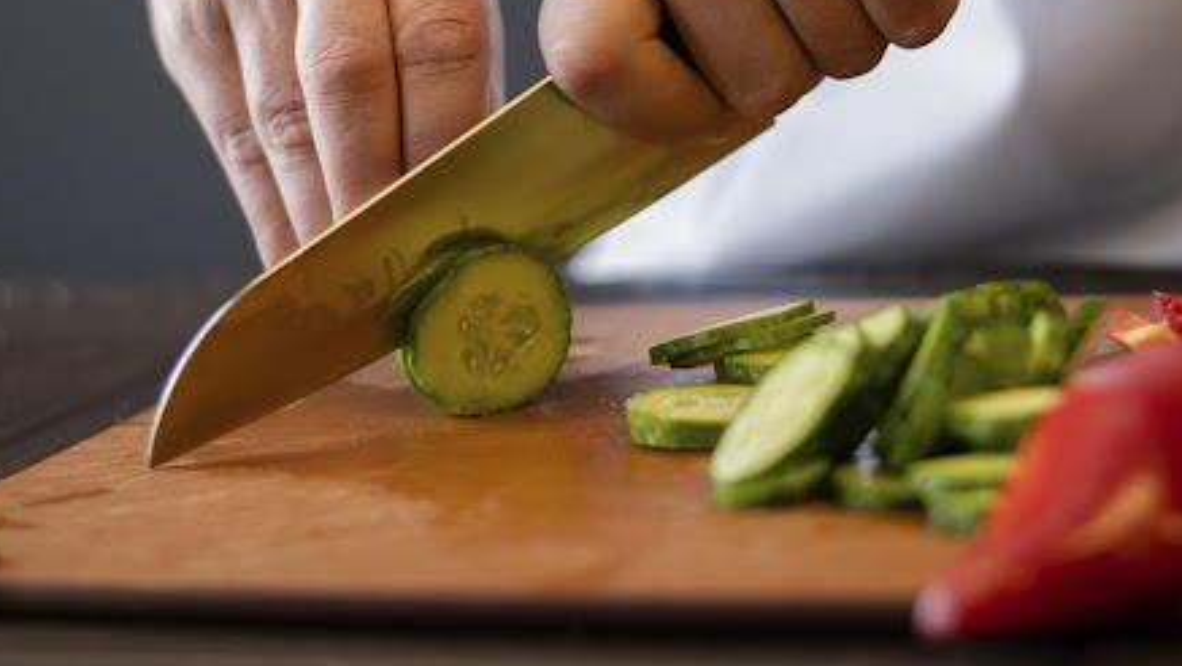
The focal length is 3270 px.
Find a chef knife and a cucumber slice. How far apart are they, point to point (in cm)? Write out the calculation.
Chef knife: at (555, 142), depth ≈ 77.5 cm
Cucumber slice: at (753, 342), depth ≈ 76.9 cm
Offset in the image plane ≈ 6.6 cm
Depth offset = 77.5 - 76.9 = 0.6 cm
Total distance = √(offset in the image plane² + depth offset²) = √(6.6² + 0.6²) = 6.6 cm
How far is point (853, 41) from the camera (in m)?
0.767
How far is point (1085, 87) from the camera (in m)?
0.968
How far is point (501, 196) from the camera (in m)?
0.778
